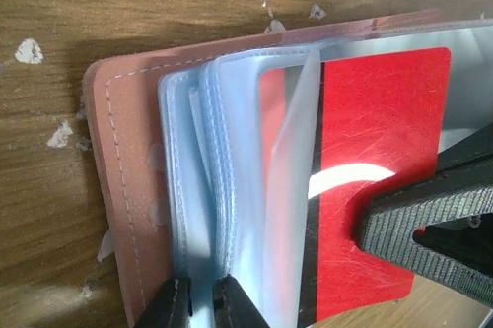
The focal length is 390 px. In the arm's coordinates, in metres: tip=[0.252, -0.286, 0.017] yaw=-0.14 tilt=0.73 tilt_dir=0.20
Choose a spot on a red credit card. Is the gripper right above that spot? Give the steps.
Red credit card: pixel (386, 120)
Going straight down, the gripper lands at: (199, 302)
Error right in the image ≈ 0.050 m
Error up in the image ≈ 0.042 m
Image right, in the arm's axes = (cos(yaw), sin(yaw)) = (cos(-0.14), sin(-0.14)) = (0.990, -0.140)
Image up, in the arm's axes = (-sin(yaw), cos(yaw)) = (0.140, 0.990)
Move = error right × image right + error up × image up = 0.050 × (0.990, -0.140) + 0.042 × (0.140, 0.990) = (0.055, 0.035) m
Target = tip + move = (0.252, -0.286) + (0.055, 0.035) = (0.307, -0.251) m
Distance to move = √(0.055² + 0.035²) = 0.065 m
Lined up (within 0.02 m)? 0.065 ≥ 0.02, so no
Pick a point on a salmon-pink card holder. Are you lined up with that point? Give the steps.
Salmon-pink card holder: pixel (124, 220)
Going straight down, the gripper lands at: (199, 302)
Error right in the image ≈ -0.017 m
Error up in the image ≈ 0.025 m
Image right, in the arm's axes = (cos(yaw), sin(yaw)) = (cos(-0.14), sin(-0.14)) = (0.990, -0.140)
Image up, in the arm's axes = (-sin(yaw), cos(yaw)) = (0.140, 0.990)
Move = error right × image right + error up × image up = -0.017 × (0.990, -0.140) + 0.025 × (0.140, 0.990) = (-0.013, 0.027) m
Target = tip + move = (0.252, -0.286) + (-0.013, 0.027) = (0.239, -0.259) m
Distance to move = √((-0.013)² + 0.027²) = 0.030 m
Lined up (within 0.02 m)? 0.030 ≥ 0.02, so no
